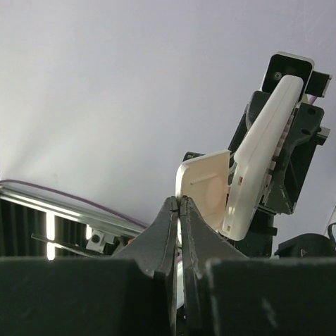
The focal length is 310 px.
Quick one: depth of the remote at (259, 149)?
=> Around 5.5 in
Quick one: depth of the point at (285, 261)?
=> Around 1.3 in
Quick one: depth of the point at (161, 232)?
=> Around 3.8 in
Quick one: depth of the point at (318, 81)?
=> Around 11.5 in
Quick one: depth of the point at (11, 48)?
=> Around 29.7 in
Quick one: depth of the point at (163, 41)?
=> Around 25.5 in
